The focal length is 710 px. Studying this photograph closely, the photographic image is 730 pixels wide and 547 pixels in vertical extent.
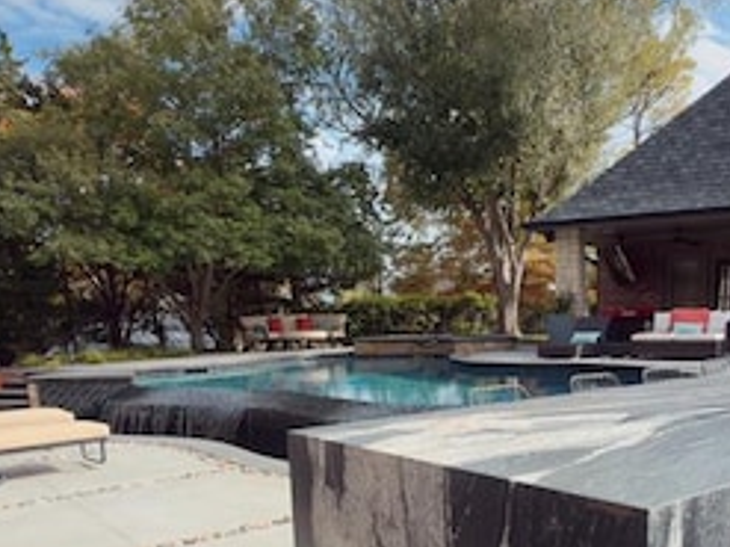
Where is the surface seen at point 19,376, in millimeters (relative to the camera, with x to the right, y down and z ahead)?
(-5321, 1720, 11895)

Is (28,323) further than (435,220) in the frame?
No

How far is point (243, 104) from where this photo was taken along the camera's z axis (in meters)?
16.6

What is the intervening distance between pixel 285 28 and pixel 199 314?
22.4 ft

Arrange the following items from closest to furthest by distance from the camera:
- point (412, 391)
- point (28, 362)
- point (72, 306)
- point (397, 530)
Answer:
1. point (397, 530)
2. point (412, 391)
3. point (28, 362)
4. point (72, 306)

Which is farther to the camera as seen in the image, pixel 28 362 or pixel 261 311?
pixel 261 311

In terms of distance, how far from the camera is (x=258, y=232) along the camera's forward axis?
1579cm

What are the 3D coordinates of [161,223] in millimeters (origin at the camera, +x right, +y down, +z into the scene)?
(-4042, -921, 15507)

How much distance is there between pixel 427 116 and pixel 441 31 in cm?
178

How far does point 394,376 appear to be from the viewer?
13.2 meters

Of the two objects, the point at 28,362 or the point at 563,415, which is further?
the point at 28,362

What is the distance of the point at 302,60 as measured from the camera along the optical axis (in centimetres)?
1711

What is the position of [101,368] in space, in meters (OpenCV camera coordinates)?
(-4.44, 1.73, 12.93)

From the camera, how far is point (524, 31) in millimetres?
14500

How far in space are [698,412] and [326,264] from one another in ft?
48.5

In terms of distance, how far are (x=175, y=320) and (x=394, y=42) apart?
30.0ft

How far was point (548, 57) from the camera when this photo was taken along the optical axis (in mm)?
14524

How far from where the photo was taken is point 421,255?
22428 millimetres

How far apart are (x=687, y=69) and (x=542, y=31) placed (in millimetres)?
8025

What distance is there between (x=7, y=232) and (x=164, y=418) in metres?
7.73

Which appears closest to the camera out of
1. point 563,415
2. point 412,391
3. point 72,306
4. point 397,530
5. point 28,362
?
point 397,530

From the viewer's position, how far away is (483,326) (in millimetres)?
18537

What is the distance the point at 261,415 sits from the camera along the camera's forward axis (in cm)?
828
